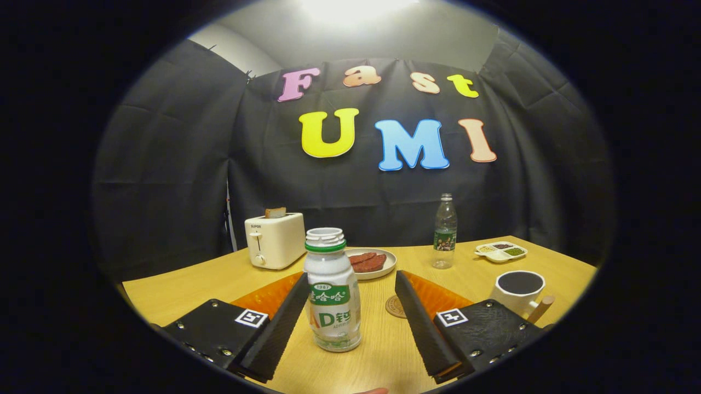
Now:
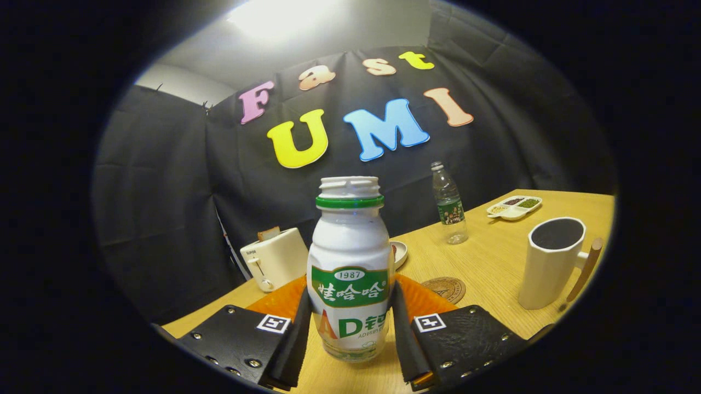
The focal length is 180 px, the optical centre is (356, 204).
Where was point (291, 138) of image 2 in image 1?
[321, 128]
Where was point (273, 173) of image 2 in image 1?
[293, 155]
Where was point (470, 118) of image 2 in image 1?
[493, 157]
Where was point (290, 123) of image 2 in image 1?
[324, 114]
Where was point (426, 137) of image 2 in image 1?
[446, 164]
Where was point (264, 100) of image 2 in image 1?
[305, 85]
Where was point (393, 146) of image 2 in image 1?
[412, 164]
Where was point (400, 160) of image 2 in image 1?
[415, 179]
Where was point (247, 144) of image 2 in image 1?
[277, 122]
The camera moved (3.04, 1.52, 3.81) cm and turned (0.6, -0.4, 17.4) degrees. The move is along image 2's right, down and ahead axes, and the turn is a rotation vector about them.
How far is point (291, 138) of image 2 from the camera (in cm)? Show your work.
In image 1: (321, 128)
Lens distortion: too large to triangulate
Estimated depth: about 79.3 cm
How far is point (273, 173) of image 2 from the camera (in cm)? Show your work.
In image 1: (293, 155)
Lens distortion: too large to triangulate
Estimated depth: about 78.7 cm
